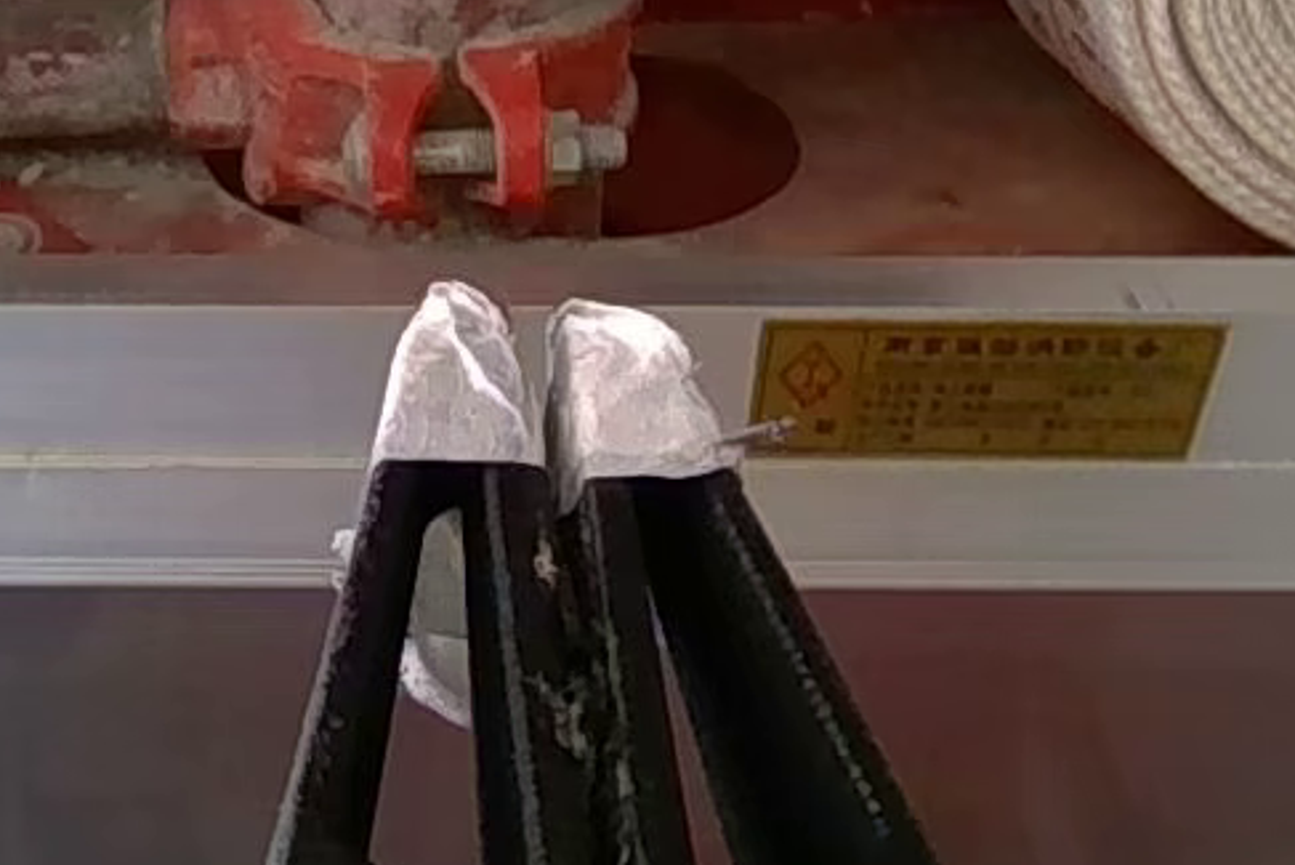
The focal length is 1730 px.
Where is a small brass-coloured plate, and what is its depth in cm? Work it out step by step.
Pixel: (1003, 392)
Opposite edges: (753, 391), (1208, 391)
Span in the image = 1208 - 753 = 455 px
Actual span: about 9.3 cm
Distance from the camera = focal length * actual span / span in the image = 1730 * 9.3 / 455 = 35.4 cm
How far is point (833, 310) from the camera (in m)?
0.343
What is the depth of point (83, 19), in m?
0.400
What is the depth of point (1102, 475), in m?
0.363
